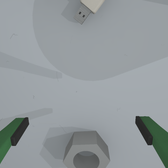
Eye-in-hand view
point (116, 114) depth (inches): 6
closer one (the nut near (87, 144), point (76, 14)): point (76, 14)
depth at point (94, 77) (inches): 6
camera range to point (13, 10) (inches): 5
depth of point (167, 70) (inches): 5
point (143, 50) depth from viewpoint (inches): 5
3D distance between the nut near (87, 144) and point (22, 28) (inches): 5
